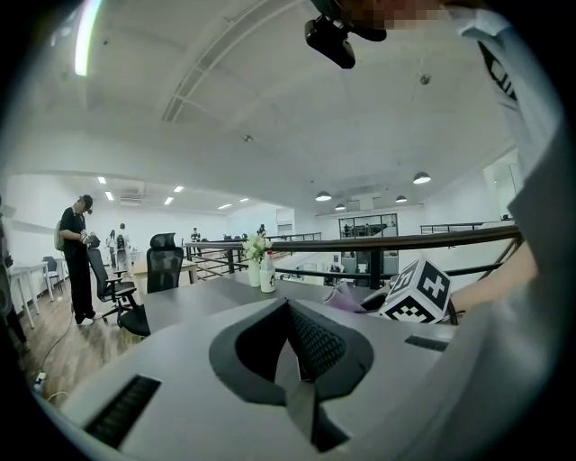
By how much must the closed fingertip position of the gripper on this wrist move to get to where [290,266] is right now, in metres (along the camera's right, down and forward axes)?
(0.085, 1.303, 4.937)

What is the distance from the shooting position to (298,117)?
2442 mm

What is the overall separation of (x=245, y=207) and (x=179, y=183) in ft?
15.126

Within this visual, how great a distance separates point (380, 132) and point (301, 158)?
2.402 m

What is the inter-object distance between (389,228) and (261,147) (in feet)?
21.635

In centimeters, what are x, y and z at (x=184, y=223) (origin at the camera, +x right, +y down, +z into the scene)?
(-493.8, -31.8, 562.6)

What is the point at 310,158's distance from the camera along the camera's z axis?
13.376 feet

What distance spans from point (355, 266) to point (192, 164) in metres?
8.717

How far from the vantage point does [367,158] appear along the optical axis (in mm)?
3836

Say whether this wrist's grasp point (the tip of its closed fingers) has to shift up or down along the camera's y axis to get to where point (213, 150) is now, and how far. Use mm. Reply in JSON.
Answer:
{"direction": "up", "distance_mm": 1865}

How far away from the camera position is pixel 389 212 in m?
5.880

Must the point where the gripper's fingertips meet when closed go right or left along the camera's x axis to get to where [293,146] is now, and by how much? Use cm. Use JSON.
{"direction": "right", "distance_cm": 16.2}

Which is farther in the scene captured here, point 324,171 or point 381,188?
point 381,188

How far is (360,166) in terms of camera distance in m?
4.290

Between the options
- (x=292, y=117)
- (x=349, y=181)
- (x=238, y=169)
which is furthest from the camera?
(x=349, y=181)

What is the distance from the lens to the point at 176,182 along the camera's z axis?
2.149 metres

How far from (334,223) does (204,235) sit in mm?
6561

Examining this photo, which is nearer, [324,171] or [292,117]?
[292,117]

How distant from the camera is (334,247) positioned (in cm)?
83.7

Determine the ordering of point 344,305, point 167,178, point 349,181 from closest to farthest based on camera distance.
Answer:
point 344,305
point 167,178
point 349,181

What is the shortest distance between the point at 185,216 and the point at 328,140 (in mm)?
6762

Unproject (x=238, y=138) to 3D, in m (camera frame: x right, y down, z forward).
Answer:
(-1.245, -2.314, 2.916)

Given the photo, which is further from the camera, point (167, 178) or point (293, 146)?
point (293, 146)

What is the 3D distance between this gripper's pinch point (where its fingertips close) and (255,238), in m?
0.729

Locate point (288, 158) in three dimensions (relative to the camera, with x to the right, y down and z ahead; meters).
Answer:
(0.021, -2.299, 4.013)

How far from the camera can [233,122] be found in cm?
239.1

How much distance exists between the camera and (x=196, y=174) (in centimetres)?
244.1
